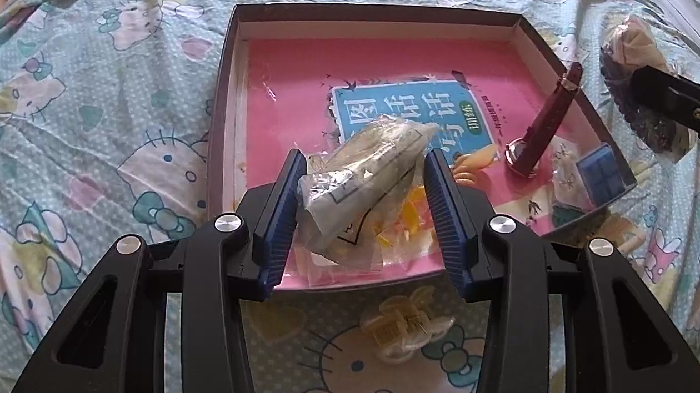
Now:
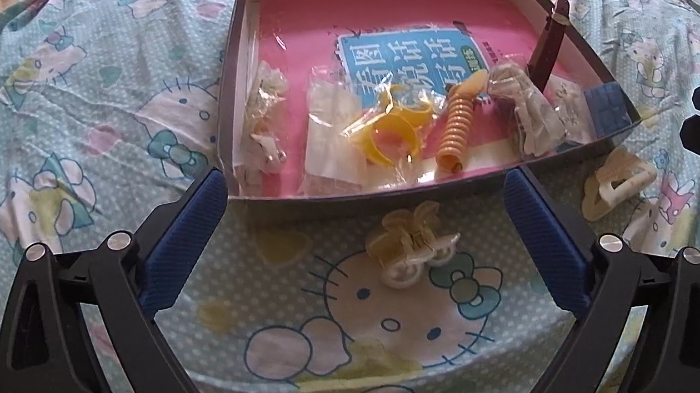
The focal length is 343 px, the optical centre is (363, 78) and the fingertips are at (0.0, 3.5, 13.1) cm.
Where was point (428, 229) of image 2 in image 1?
[423, 313]
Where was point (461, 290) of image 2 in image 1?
[451, 360]
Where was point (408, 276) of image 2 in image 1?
[402, 354]
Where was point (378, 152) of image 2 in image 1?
[374, 230]
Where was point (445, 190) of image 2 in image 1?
[442, 275]
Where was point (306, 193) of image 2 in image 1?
[300, 269]
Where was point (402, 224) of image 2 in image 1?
[398, 308]
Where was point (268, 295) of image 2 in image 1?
[264, 368]
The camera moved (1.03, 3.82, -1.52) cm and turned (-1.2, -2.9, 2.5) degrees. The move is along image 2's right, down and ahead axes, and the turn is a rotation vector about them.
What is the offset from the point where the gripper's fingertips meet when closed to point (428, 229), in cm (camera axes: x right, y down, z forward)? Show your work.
Same point in image 1: (423, 313)
Lens distortion: too large to triangulate
Estimated depth ~ 15.6 cm
Right of the camera ~ 3.2 cm
Down from the camera ~ 7.5 cm
Offset = (right, down, depth) - fingertips = (3.2, 7.5, 15.6) - (0.0, 3.5, 13.1) = (3.2, 4.0, 2.5) cm
Between the fingers? no
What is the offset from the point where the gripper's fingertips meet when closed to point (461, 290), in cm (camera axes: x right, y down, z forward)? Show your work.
Same point in image 1: (451, 360)
Lens distortion: too large to triangulate
Estimated depth ~ 15.4 cm
Right of the camera ~ 5.3 cm
Down from the camera ~ 11.5 cm
Offset = (right, down, depth) - fingertips = (5.3, 11.5, 15.4) - (0.0, 3.5, 13.1) = (5.3, 8.0, 2.3) cm
Between the fingers? no
